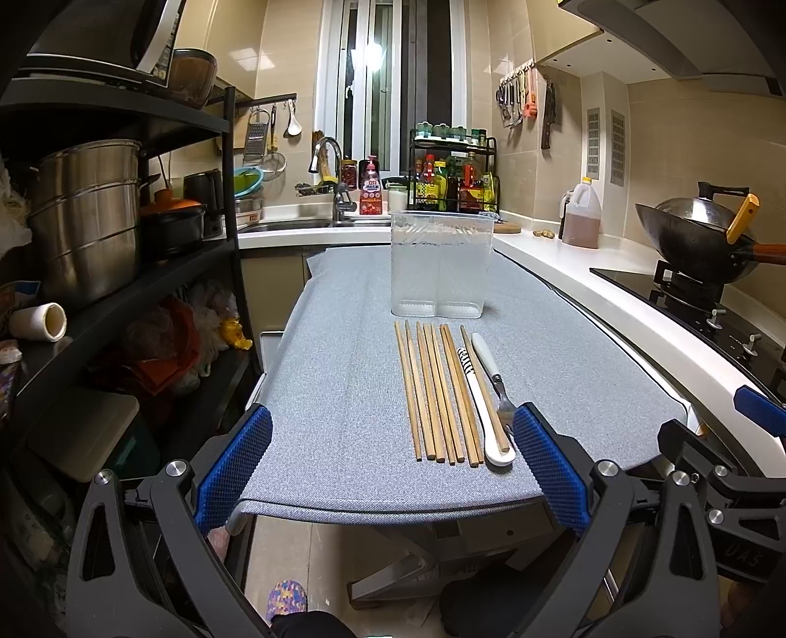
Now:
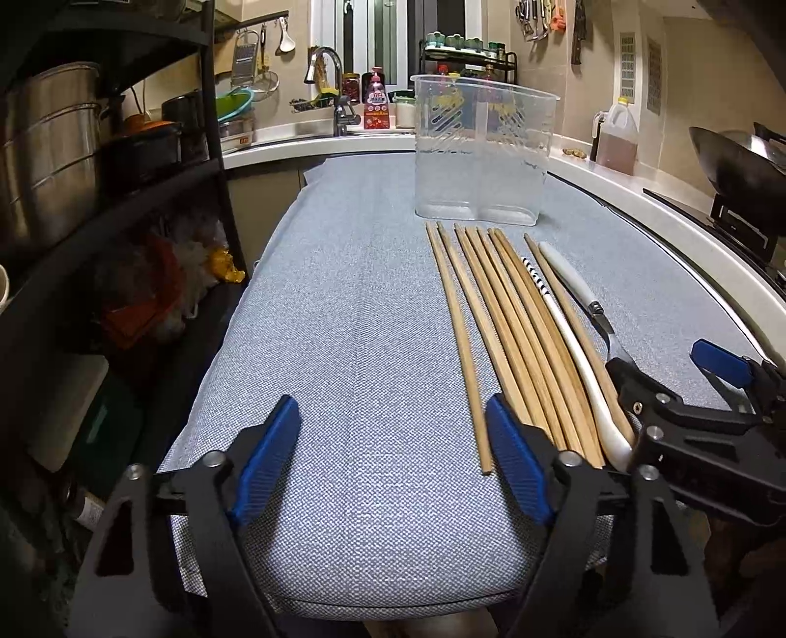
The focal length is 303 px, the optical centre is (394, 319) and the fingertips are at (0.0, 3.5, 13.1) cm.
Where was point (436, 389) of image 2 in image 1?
[389, 423]
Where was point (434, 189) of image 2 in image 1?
[404, 294]
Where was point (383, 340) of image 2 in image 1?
[361, 397]
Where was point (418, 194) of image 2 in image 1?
[394, 295]
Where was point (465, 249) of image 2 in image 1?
[420, 341]
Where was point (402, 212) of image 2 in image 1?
[380, 311]
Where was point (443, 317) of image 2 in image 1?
[397, 386]
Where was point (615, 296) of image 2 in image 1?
[522, 368]
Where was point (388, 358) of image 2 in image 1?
[364, 407]
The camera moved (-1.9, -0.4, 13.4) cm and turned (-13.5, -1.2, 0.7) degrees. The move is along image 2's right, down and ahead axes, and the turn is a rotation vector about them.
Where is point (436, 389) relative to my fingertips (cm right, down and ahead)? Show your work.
In image 1: (389, 423)
Lens distortion: small
With the camera's turn undone = (389, 423) rotated by (13.5, 1.2, -0.7) degrees = (396, 348)
Shift in y = 348 − 389 = -41 px
Pixels from centre = 348 − 319 = 29 px
Depth = (focal length × move down − pixels from centre × move ahead) ÷ shift = (303 × (-0.4) − 29 × 13.4) ÷ (-41) = (-121.2 − 388.6) ÷ (-41) = -509.8 ÷ (-41) = 12.4 cm
Right of the camera = (x − centre x) × depth ÷ focal length = (436 − 394) × 12.4 ÷ 303 = 1.7 cm
Down from the camera = (y − centre y) × depth ÷ focal length = (389 − 319) × 12.4 ÷ 303 = 2.9 cm
Offset = (right, down, depth) − fingertips = (1.7, 2.9, 12.4) − (0.0, 3.5, 13.1) = (1.7, -0.6, -0.7) cm
Is that point where the fingertips would close? yes
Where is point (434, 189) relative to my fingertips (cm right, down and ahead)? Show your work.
In image 1: (404, 294)
Lens distortion: too large to triangulate
Estimated depth ≈ 29.5 cm
Right of the camera ≈ 4.2 cm
Down from the camera ≈ -13.6 cm
Offset = (right, down, depth) − fingertips = (4.2, -13.6, 29.5) − (0.0, 3.5, 13.1) = (4.2, -17.1, 16.4) cm
Is that point where the fingertips would close? no
